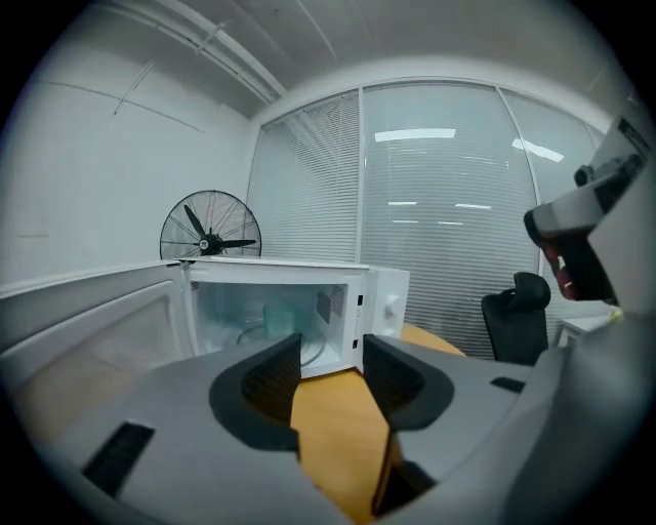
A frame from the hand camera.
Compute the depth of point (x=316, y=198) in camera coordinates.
roughly 97.9 centimetres
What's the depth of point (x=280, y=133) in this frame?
roughly 112.7 centimetres
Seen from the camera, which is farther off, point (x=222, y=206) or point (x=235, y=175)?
point (x=235, y=175)
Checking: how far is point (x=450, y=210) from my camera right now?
roughly 66.2 centimetres
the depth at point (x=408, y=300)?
roughly 75.4 centimetres
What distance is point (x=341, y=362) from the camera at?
roughly 29.9 centimetres
